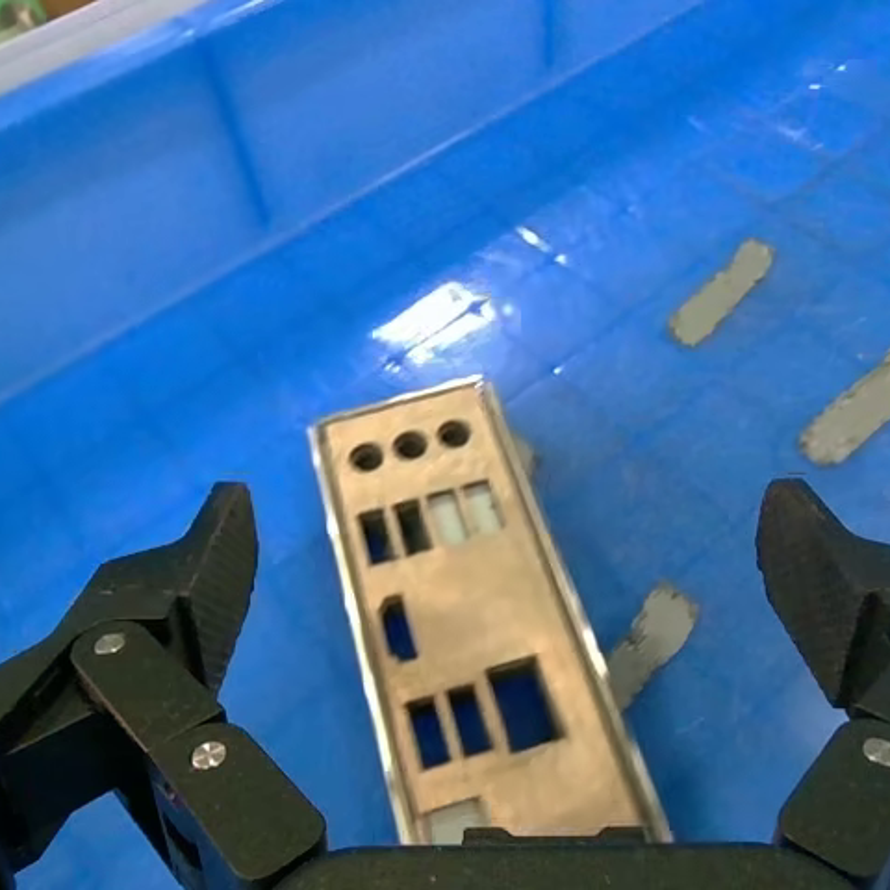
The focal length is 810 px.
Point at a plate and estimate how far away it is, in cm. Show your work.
Pixel: (477, 640)
Edges: (361, 665), (579, 604)
Apparent size = sqrt((579 - 361)^2 + (665 - 604)^2) = 226 px
Physical size ≈ 5.4 cm
Depth = focal length * physical size / apparent size = 810 * 5.4 / 226 = 19.4 cm
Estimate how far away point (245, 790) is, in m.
0.08
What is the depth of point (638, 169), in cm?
29.9
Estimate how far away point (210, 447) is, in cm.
24.5
